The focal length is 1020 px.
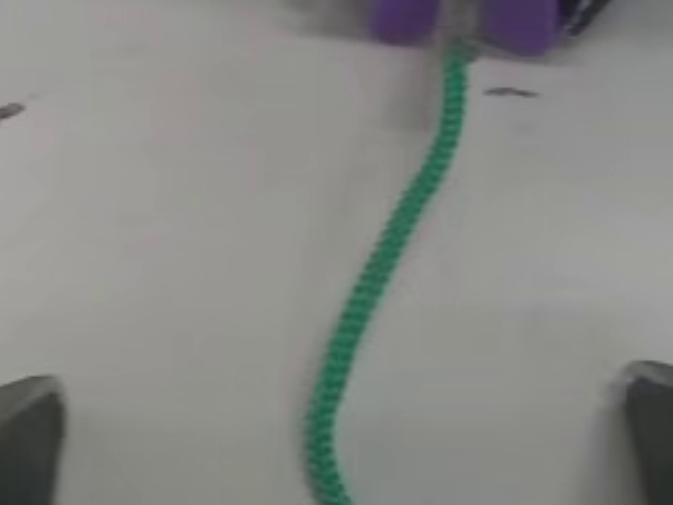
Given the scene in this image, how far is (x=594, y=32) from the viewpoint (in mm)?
137

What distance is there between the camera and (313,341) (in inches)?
4.38

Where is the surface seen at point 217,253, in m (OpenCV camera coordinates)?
(-0.014, 0.000, 0.117)

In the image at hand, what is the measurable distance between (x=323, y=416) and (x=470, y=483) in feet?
0.05

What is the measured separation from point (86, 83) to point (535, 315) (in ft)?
0.21

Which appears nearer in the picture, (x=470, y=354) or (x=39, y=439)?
(x=39, y=439)

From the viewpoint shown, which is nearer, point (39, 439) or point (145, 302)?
point (39, 439)

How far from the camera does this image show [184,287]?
0.376 ft

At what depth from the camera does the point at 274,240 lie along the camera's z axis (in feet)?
0.39

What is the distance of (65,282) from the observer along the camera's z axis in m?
0.11

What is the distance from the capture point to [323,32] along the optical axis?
13.5 cm

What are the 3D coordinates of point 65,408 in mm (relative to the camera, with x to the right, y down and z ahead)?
(-28, 16, 104)

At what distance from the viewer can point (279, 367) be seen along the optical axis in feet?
0.36

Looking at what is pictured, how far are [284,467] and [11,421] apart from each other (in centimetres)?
3.3

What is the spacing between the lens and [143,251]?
0.384ft

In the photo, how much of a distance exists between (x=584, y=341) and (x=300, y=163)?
0.128 ft

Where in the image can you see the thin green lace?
(333, 372)
